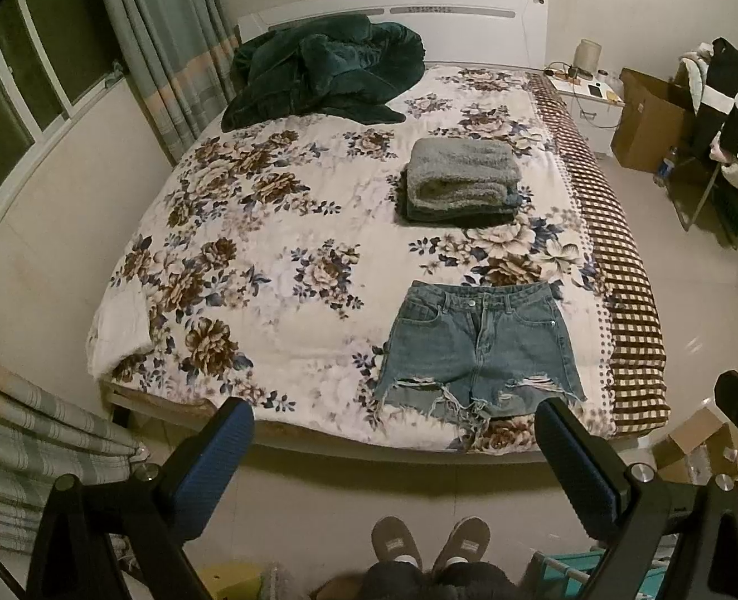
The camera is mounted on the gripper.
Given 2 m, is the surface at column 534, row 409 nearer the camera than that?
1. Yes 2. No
1.
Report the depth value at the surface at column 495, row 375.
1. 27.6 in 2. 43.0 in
1.
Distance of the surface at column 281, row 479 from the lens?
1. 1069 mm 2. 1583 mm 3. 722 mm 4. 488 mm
1.
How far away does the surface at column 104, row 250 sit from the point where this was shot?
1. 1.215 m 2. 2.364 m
1.
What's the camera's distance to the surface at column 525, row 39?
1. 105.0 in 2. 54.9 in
2.
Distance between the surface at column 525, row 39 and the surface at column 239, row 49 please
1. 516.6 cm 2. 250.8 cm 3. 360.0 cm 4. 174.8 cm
4.
